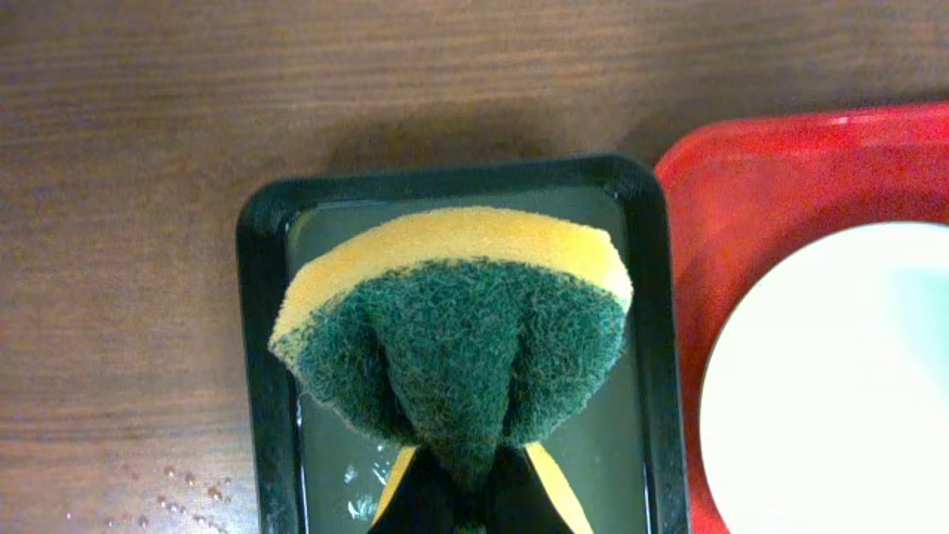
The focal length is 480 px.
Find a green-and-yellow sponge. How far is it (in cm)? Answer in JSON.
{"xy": [452, 318], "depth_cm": 6.8}
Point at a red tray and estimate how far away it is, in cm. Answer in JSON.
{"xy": [773, 180], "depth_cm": 24.6}
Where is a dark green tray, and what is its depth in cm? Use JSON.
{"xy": [614, 447], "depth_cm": 24.3}
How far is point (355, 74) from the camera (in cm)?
25.5
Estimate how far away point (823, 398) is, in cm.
24.0
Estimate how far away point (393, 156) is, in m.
0.25
